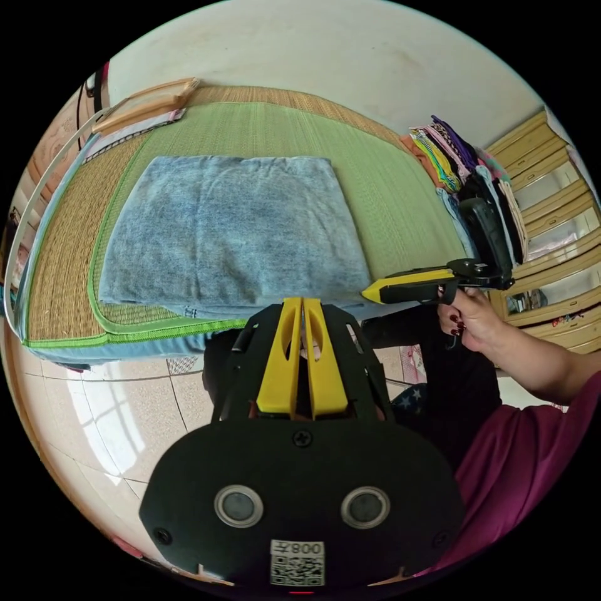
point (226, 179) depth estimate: 14 in
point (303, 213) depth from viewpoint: 17 in
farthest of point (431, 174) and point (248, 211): point (431, 174)
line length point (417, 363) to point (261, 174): 97 in
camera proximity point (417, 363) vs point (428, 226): point (428, 226)
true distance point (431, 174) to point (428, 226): 34 in
